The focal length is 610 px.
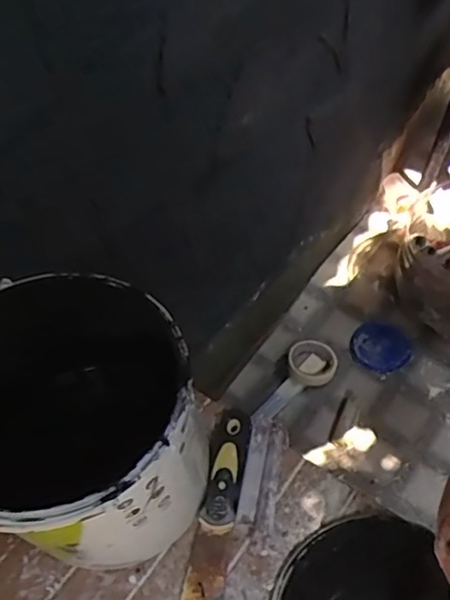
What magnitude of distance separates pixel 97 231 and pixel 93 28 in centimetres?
20.5

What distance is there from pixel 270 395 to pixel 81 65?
0.687 m

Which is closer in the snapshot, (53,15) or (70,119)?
(53,15)

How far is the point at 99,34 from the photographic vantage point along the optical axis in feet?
1.930

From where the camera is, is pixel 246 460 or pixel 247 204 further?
pixel 247 204

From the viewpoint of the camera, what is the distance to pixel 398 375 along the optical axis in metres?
1.125

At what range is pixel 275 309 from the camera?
1215 mm

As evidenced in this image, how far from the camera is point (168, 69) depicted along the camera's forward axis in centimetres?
68.9

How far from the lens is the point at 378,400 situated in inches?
43.22

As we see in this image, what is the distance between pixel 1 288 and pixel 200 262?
474 millimetres

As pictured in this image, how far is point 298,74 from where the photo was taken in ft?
2.985

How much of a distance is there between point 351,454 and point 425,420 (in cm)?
16.0

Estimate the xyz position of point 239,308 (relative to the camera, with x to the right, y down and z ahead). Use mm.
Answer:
(31, 19, 1100)

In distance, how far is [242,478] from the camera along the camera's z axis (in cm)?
53.4

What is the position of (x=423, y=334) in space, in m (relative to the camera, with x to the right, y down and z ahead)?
(0.396, 0.069, 1.165)

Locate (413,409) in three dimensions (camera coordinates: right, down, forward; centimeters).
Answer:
(35.5, 20.6, 108.7)

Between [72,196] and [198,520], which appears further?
[72,196]

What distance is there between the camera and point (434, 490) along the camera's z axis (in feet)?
3.199

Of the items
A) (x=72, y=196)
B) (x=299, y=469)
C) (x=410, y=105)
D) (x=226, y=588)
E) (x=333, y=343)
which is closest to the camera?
(x=226, y=588)

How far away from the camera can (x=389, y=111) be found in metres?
1.349

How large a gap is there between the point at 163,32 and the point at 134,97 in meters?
0.069

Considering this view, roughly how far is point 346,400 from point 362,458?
0.116m

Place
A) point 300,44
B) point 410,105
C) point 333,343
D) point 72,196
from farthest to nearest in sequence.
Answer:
point 410,105 → point 333,343 → point 300,44 → point 72,196
